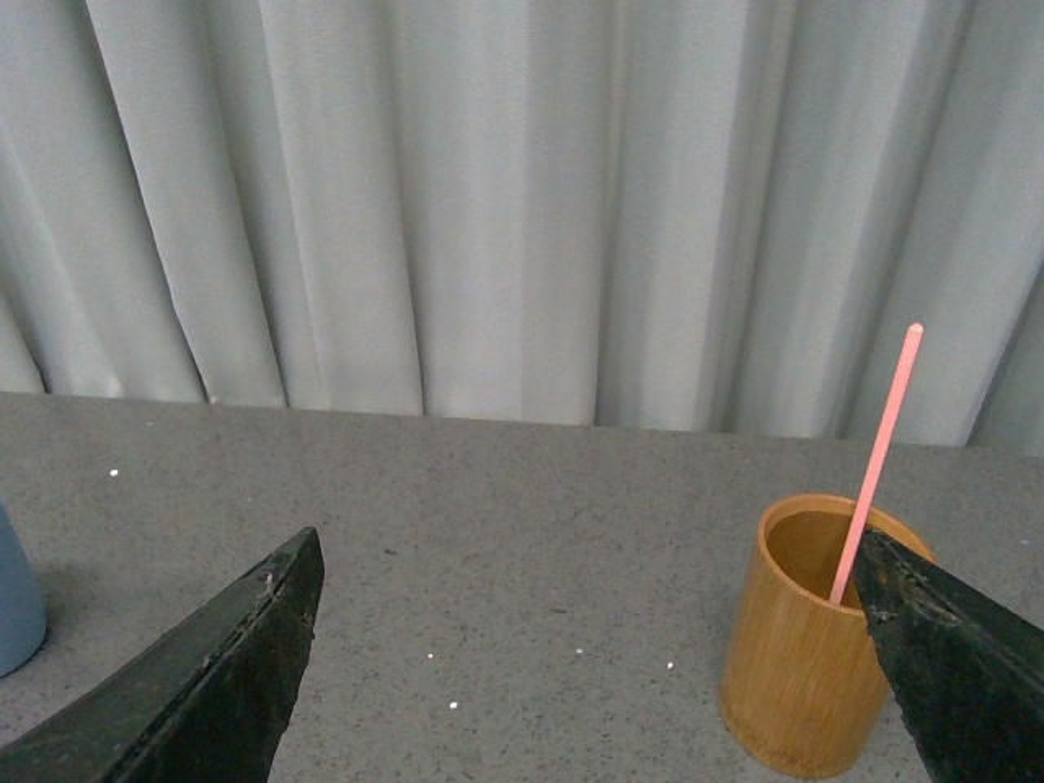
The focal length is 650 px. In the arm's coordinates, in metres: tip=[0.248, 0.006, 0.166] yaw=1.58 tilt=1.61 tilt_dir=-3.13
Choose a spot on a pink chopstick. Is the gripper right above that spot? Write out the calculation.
Pink chopstick: at (880, 459)
Spot straight below the gripper: below the picture
Error right in the picture ≈ 0.166 m
Error up in the picture ≈ 0.193 m
Picture right, in the arm's axes = (cos(yaw), sin(yaw)) = (cos(1.58), sin(1.58)) = (-0.009, 1.000)
Picture up, in the arm's axes = (-sin(yaw), cos(yaw)) = (-1.000, -0.009)
Move = error right * picture right + error up * picture up = 0.166 * (-0.009, 1.000) + 0.193 * (-1.000, -0.009) = (-0.194, 0.164) m
Target = tip + move = (0.248, 0.006) + (-0.194, 0.164) = (0.054, 0.170) m
Distance to move = sqrt((-0.194)^2 + 0.164^2) = 0.254 m
Lined up (within 0.02 m)? 0.254 >= 0.02, so no
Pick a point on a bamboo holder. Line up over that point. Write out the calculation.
Bamboo holder: at (816, 638)
Spot straight below the gripper: below the picture
Error right in the picture ≈ 0.118 m
Error up in the picture ≈ 0.128 m
Picture right, in the arm's axes = (cos(yaw), sin(yaw)) = (cos(1.58), sin(1.58)) = (-0.009, 1.000)
Picture up, in the arm's axes = (-sin(yaw), cos(yaw)) = (-1.000, -0.009)
Move = error right * picture right + error up * picture up = 0.118 * (-0.009, 1.000) + 0.128 * (-1.000, -0.009) = (-0.129, 0.117) m
Target = tip + move = (0.248, 0.006) + (-0.129, 0.117) = (0.119, 0.123) m
Distance to move = sqrt((-0.129)^2 + 0.117^2) = 0.174 m
Already lined up (within 0.02 m)? 0.174 >= 0.02, so no
